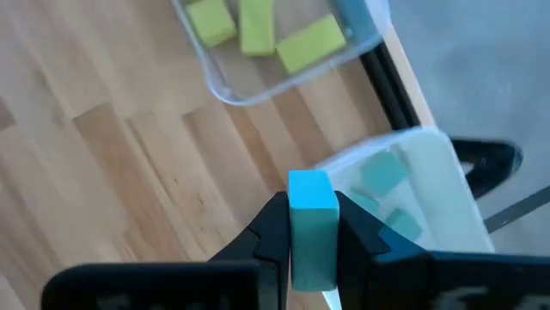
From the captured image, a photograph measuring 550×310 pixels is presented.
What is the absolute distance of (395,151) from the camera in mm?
281

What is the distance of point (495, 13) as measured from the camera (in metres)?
1.14

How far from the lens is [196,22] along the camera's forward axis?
25.1 cm

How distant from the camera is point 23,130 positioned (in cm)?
25.9

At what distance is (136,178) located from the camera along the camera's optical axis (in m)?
0.27

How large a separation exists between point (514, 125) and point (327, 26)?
1.35 meters

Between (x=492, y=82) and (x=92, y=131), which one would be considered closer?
(x=92, y=131)

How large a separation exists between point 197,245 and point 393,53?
0.27 metres

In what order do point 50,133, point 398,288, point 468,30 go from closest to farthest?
point 398,288 → point 50,133 → point 468,30

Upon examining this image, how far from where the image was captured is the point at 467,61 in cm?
114.9

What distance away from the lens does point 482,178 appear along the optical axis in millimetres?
264

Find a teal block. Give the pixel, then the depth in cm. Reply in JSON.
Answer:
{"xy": [310, 226], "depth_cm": 8.1}

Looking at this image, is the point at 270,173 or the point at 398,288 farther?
the point at 270,173

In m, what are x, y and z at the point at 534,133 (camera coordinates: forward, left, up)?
(1.208, -1.110, 0.095)

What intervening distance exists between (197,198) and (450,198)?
0.823 feet

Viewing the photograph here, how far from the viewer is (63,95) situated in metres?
0.26

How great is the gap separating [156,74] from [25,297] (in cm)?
25.3

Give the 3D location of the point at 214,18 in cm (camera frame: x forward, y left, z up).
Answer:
(25.1, 6.0, 12.3)
